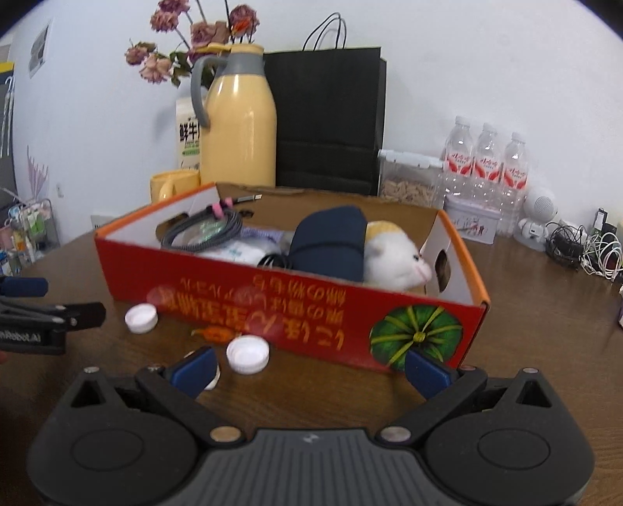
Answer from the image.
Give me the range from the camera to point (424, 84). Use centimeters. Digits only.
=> 46.7
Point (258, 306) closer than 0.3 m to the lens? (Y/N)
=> Y.
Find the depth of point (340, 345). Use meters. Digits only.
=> 0.191
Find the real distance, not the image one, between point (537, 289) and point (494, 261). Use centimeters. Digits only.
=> 8.8
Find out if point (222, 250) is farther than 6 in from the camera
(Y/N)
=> Y.
